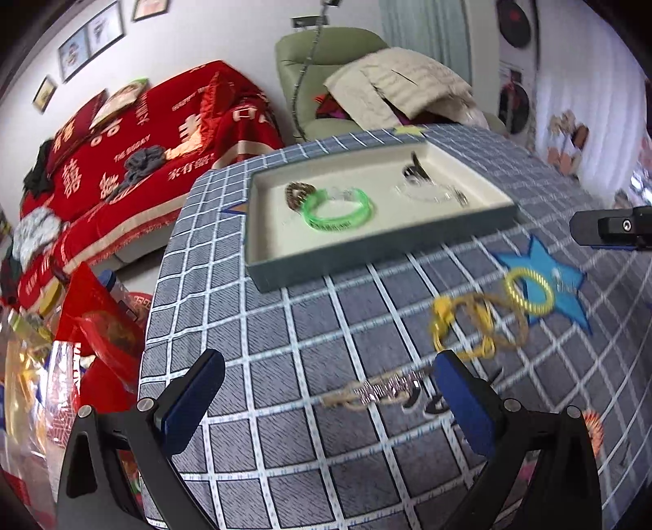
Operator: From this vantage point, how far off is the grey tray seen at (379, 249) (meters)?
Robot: 0.214 m or so.
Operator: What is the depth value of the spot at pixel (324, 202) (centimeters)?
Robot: It's 30.2 cm away.
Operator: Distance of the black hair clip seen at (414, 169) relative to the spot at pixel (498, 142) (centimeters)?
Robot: About 36.7 cm, straight-line.
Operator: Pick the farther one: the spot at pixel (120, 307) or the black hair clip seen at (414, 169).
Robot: The farther one is the spot at pixel (120, 307).
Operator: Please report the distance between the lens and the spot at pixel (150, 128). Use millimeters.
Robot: 1076 mm from the camera.
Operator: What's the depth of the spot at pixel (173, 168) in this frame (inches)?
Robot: About 36.1 in.
